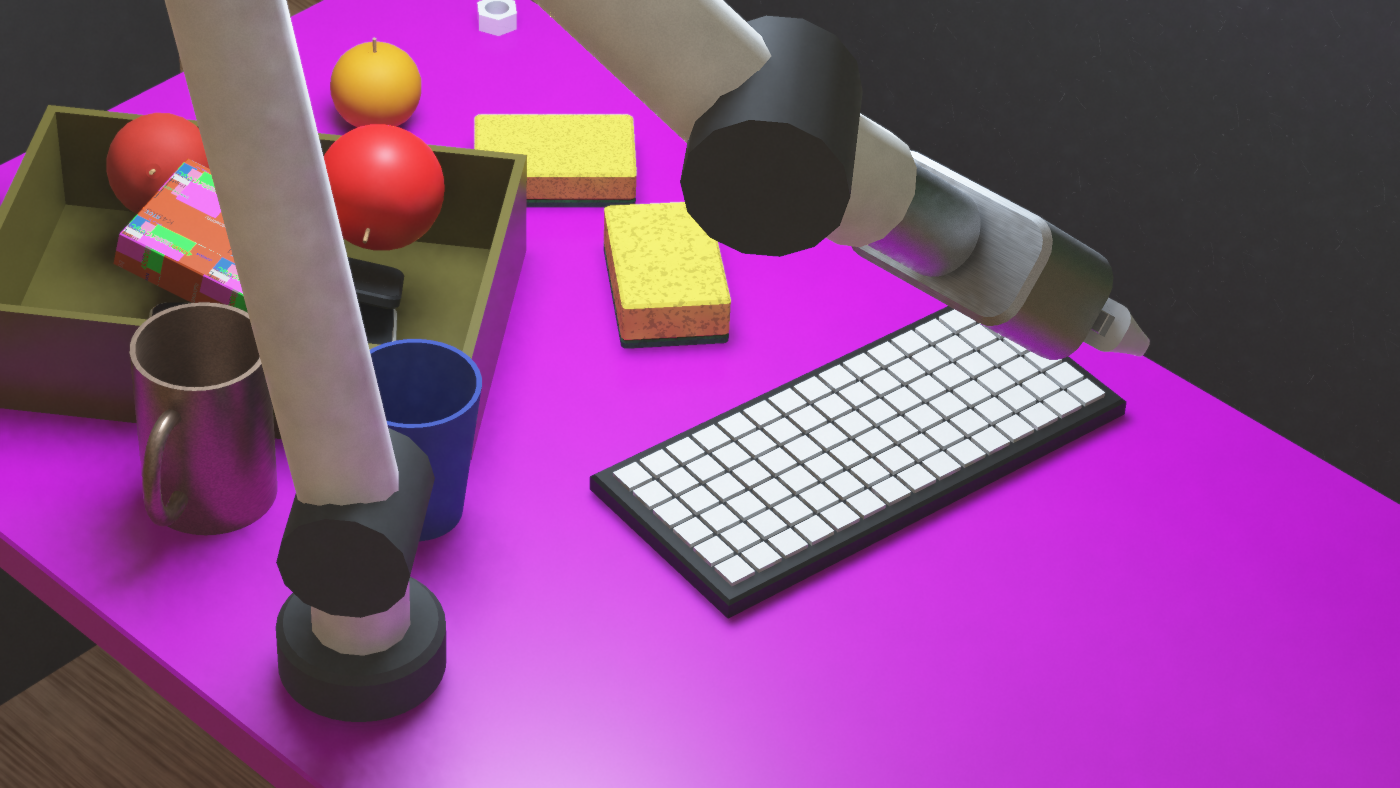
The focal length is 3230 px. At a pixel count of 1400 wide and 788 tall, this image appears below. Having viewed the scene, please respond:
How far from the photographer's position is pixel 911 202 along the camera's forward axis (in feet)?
4.54

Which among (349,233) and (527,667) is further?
(349,233)

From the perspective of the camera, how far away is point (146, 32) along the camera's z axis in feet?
8.49

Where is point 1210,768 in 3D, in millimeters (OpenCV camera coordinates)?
(271, 199, 1715)

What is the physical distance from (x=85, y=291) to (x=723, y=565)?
45.8 cm

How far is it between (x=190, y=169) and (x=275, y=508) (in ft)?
0.73

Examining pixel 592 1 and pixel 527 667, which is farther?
pixel 527 667

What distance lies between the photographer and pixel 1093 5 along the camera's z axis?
7.285 feet

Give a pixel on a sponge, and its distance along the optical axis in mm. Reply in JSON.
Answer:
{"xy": [567, 156], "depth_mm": 2061}

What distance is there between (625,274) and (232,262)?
24.2cm

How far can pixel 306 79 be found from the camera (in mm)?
2160

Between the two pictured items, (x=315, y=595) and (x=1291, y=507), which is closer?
(x=315, y=595)

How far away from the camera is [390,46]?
2102mm

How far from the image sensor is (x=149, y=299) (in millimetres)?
1973

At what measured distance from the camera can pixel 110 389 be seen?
187.6 cm

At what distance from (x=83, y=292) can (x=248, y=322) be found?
0.708 ft

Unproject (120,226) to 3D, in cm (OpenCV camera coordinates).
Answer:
(-36.4, -10.5, 202.7)

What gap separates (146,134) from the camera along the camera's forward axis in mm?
1943
